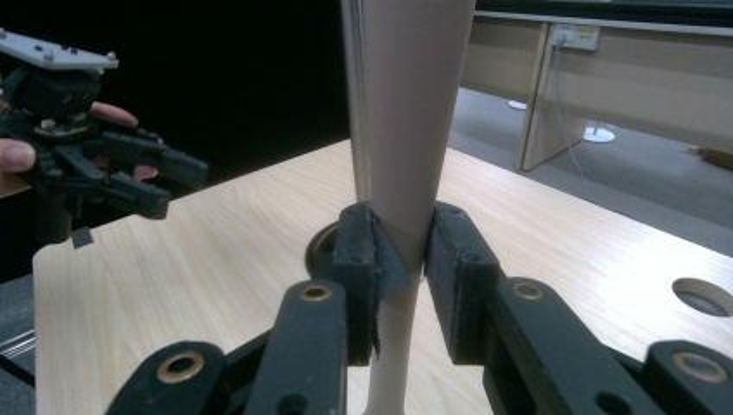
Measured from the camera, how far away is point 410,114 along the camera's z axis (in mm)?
67

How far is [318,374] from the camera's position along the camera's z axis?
0.050 meters

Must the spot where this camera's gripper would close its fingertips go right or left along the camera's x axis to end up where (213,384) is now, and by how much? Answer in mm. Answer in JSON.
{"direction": "left", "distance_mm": 30}

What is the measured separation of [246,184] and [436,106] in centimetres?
54.4

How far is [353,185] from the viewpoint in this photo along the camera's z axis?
55.5 cm

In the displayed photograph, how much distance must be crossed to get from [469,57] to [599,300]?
67.94 inches

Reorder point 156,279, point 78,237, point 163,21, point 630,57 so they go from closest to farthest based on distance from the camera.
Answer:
point 156,279 → point 78,237 → point 163,21 → point 630,57

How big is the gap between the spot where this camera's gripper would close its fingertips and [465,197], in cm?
41.8

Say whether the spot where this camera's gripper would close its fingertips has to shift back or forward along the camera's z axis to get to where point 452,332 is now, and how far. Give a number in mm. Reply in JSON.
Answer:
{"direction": "back", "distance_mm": 35}

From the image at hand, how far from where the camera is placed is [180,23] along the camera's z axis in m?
0.879

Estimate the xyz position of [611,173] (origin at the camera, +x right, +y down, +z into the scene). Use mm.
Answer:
(1180, -160, 1797)

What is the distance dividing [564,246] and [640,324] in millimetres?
109

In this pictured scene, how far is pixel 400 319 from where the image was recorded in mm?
113

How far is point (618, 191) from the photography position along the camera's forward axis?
1675mm

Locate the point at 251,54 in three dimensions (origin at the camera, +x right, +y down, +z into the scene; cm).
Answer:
(-30.5, -40.7, 99.8)

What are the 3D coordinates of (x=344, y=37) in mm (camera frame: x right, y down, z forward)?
(-17, -138, 303)

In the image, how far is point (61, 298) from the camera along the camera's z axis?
392 millimetres

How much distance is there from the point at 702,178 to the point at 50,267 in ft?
7.591

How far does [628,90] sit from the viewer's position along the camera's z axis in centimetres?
135.6

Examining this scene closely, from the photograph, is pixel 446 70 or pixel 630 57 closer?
pixel 446 70

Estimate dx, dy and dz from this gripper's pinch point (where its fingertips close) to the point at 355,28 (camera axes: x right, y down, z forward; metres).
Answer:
(-0.017, -0.148, 0.184)

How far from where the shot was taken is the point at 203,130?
981 mm

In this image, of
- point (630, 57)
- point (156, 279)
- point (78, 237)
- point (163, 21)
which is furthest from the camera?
point (630, 57)

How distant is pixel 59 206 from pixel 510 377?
0.364 metres

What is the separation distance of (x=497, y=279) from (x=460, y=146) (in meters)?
2.105

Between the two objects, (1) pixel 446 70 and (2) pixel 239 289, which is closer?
(1) pixel 446 70

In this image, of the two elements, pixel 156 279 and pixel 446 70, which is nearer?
pixel 446 70
